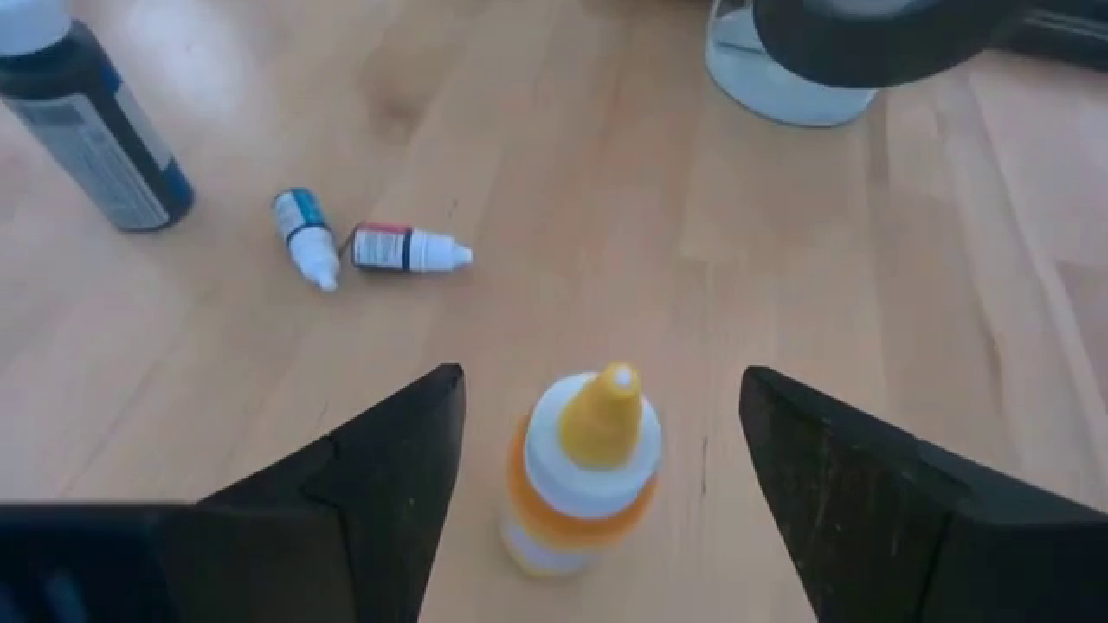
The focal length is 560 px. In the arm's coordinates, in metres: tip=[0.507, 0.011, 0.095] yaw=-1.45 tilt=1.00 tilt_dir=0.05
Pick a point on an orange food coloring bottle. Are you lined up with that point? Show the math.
Orange food coloring bottle: at (586, 468)
Spot straight below the gripper: (605, 412)
Error right in the image ≈ -0.002 m
Error up in the image ≈ -0.007 m
Image right, in the arm's axes = (cos(yaw), sin(yaw)) = (cos(-1.45), sin(-1.45)) = (0.121, -0.993)
Image up, in the arm's axes = (-sin(yaw), cos(yaw)) = (0.993, 0.121)
Move = error right · image right + error up · image up = -0.002 · (0.121, -0.993) + (-0.007) · (0.993, 0.121) = (-0.007, 0.001) m
New position = tip + move = (0.507, 0.011) + (-0.007, 0.001) = (0.500, 0.012) m
Length of the move = √((-0.007)² + 0.001²) = 0.007 m
Lined up (within 0.02 m)? 0.007 < 0.02, so yes
